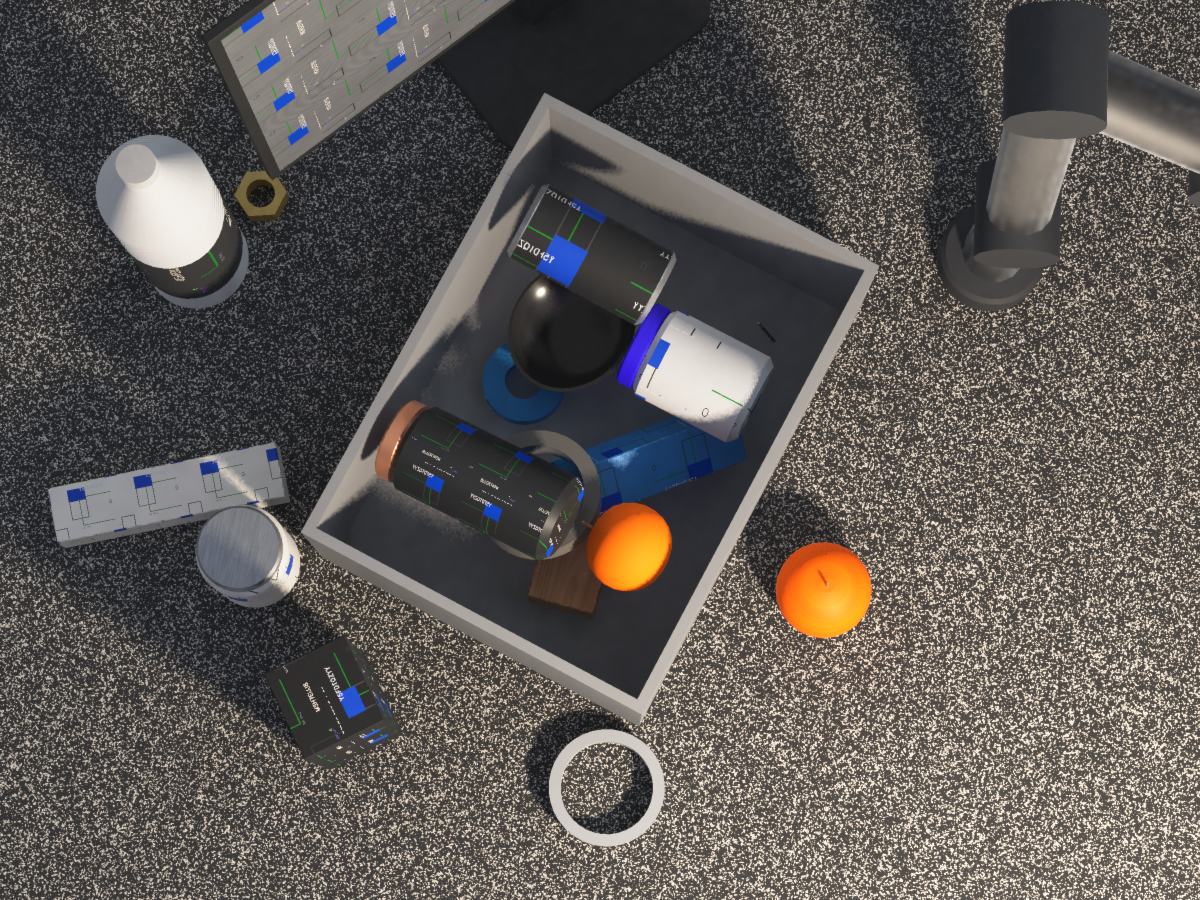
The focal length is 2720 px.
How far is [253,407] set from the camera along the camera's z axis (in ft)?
7.55

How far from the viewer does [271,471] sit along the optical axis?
88.81 inches

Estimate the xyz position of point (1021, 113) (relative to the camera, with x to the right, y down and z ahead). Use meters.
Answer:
(0.271, -0.217, 1.752)

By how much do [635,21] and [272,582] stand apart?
581 millimetres

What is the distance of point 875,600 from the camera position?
227.7 centimetres

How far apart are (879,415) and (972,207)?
192 mm

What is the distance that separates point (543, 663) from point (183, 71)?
629mm

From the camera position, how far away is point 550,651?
2268 mm

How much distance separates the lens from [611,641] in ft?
7.44

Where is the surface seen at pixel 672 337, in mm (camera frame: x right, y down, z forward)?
(58, -90, 2169)

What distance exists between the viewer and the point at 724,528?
7.492 feet

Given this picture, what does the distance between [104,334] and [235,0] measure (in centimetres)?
31.3

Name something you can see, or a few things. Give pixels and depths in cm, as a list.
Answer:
- jar (695, 372): 216.3 cm
- bowl (564, 337): 228.4 cm

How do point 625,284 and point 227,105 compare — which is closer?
point 625,284

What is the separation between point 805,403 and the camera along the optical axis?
213.1 cm

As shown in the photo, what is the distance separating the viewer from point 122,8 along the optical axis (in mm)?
2357

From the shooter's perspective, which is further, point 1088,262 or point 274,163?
point 1088,262
